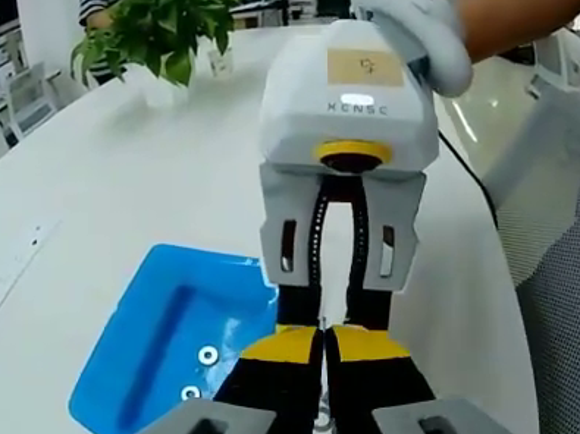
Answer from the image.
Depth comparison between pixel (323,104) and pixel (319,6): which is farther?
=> pixel (319,6)
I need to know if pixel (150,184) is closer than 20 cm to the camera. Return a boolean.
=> false
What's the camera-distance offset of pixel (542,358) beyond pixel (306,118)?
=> 10.2 cm
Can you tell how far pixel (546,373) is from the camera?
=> 18.0 cm
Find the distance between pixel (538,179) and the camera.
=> 27.8 cm
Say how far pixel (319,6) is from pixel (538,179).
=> 645.9 cm
